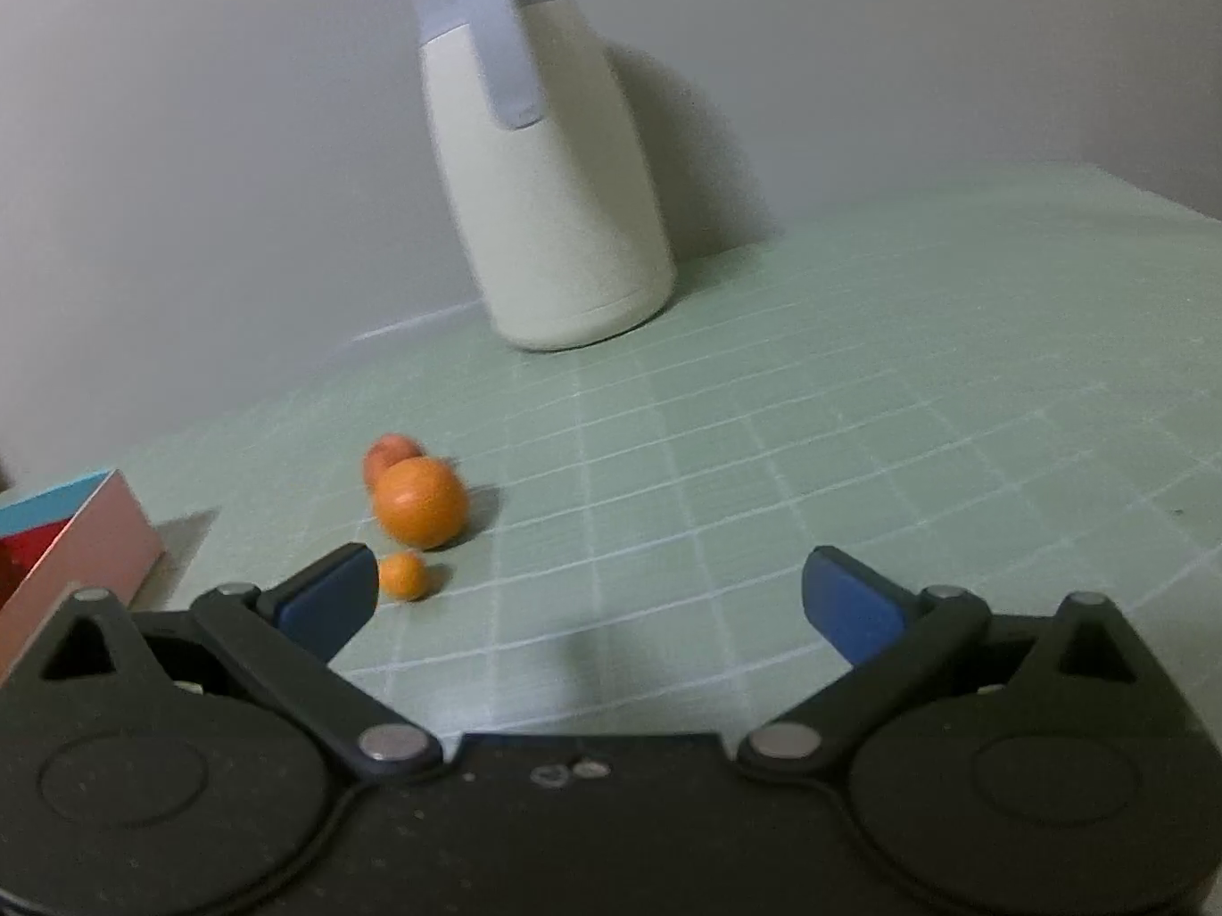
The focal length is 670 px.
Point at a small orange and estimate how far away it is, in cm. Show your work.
Position in the image: (422, 503)
Edge pixels: (400, 462), (441, 544)
Apparent size = sqrt((441 - 400)^2 + (544 - 462)^2) = 92 px
Actual size ≈ 3.7 cm
Distance = focal length * actual size / apparent size = 670 * 3.7 / 92 = 26.9 cm
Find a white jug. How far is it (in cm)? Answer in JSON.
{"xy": [586, 173], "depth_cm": 36.6}
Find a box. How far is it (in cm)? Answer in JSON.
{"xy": [85, 531], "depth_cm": 26.0}
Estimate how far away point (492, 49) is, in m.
0.30
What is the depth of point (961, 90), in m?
0.46
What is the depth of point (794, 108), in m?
0.47
